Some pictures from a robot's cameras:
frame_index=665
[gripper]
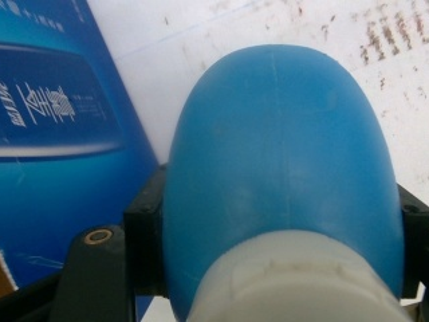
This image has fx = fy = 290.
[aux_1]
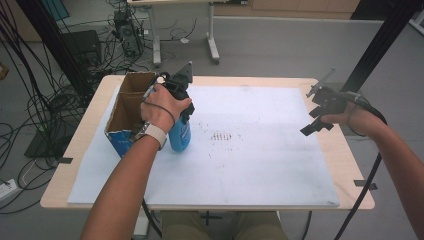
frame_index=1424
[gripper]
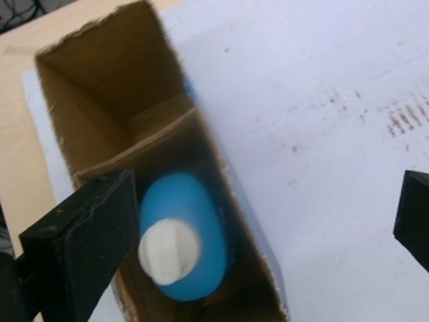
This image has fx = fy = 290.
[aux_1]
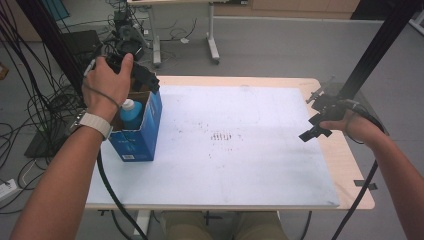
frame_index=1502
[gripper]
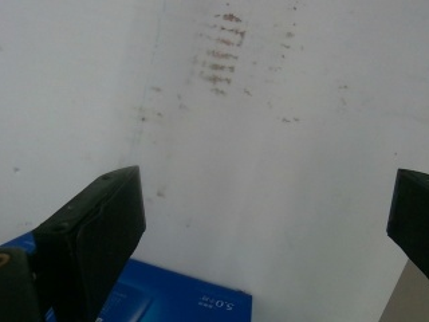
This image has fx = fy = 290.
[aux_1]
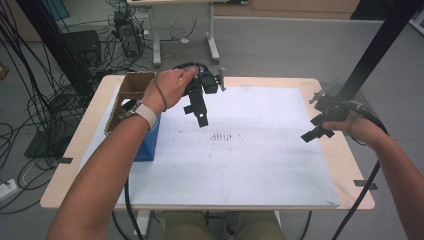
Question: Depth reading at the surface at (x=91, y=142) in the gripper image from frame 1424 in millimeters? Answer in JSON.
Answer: {"estimate_mm": 254}

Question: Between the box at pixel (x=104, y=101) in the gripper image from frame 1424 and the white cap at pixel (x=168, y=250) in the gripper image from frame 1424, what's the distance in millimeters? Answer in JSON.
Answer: {"estimate_mm": 216}

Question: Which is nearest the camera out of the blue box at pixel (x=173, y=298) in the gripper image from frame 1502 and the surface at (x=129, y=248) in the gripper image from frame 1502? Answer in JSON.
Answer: {"estimate": "surface at (x=129, y=248) in the gripper image from frame 1502"}

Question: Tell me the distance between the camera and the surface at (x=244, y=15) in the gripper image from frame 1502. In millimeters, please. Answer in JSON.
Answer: {"estimate_mm": 263}

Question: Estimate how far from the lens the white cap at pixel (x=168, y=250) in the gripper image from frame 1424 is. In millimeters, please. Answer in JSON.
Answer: {"estimate_mm": 153}

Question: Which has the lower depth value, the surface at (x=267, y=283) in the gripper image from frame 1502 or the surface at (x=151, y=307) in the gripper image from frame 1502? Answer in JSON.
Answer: {"estimate": "surface at (x=151, y=307) in the gripper image from frame 1502"}

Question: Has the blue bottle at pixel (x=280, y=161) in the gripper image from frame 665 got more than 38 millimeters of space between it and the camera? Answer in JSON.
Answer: {"estimate": true}

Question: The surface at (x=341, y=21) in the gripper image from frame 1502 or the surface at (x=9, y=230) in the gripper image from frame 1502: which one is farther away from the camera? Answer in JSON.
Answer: {"estimate": "surface at (x=9, y=230) in the gripper image from frame 1502"}

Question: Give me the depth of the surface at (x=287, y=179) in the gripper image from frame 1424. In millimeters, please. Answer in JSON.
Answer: {"estimate_mm": 343}

